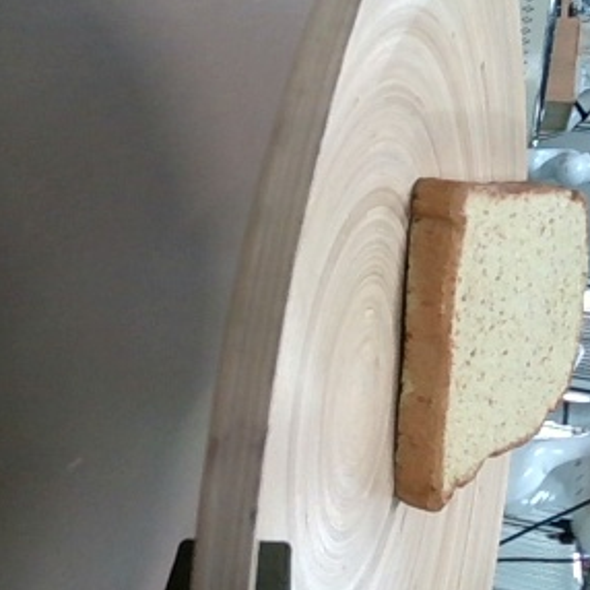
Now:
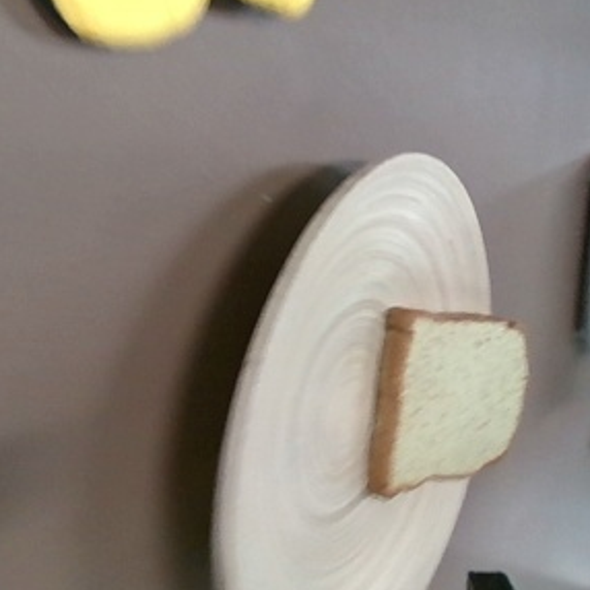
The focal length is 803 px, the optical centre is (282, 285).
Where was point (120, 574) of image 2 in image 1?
[199, 289]
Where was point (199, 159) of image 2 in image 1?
out of view
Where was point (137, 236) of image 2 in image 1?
[202, 21]
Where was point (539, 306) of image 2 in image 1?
hidden
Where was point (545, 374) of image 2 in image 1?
hidden
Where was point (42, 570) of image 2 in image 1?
[167, 280]
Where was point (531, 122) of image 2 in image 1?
out of view
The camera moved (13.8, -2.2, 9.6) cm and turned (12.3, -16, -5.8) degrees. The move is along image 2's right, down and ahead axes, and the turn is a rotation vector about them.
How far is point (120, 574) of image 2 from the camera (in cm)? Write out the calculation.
In image 1: (199, 289)
Lens distortion: small
With the camera's turn undone = (199, 289) rotated by (-12.3, 16, 5.8) degrees = (417, 469)
Disparity in x = 417 − 120 = 297 px
Pixels from centre = 417 − 282 = 135 px
Depth = (focal length × move right − pixels from centre × move ahead) ÷ disparity = (803 × 13.8 − 135 × 9.6) ÷ 297 = (11081.4 − 1296) ÷ 297 = 9785.4 ÷ 297 = 32.9 cm
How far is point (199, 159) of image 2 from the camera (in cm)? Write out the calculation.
In image 1: out of view, so can't triangulate
Depth ≈ 33.2 cm
